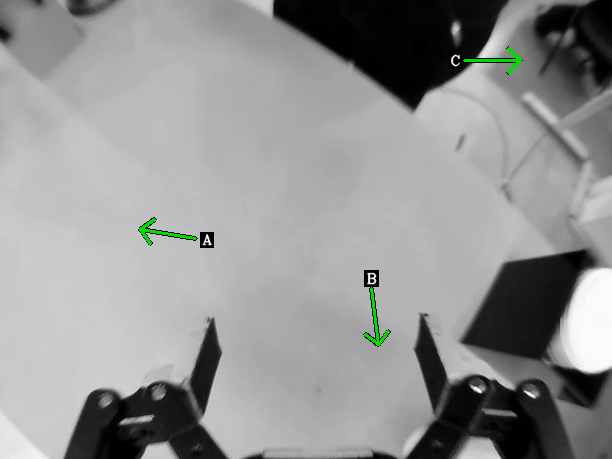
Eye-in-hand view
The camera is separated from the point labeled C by 159.8 centimeters.
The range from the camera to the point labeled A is 33.8 centimeters.
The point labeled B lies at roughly 35.1 centimeters from the camera.
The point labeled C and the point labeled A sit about 210.3 centimeters from each other.
